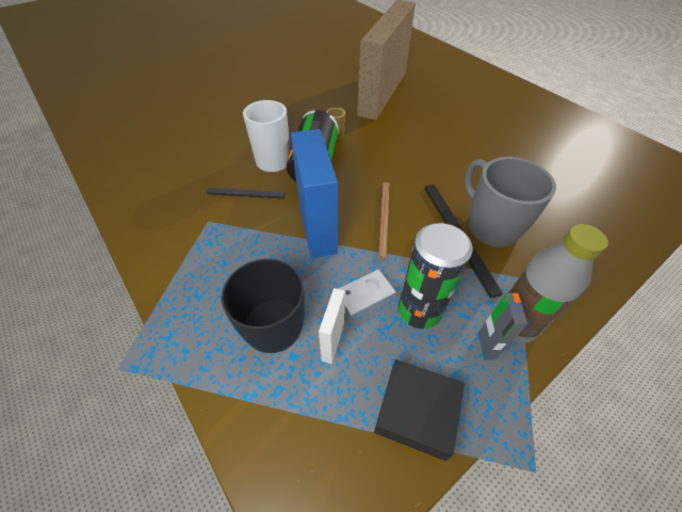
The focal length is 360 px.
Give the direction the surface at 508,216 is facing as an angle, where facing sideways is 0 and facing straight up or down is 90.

2 deg

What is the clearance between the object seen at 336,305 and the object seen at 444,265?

6.8 centimetres

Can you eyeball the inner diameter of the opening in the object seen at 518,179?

8.0 centimetres

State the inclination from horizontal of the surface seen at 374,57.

90 deg

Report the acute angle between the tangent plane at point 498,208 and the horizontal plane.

89 deg

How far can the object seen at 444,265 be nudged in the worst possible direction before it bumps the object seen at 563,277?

6.3 centimetres

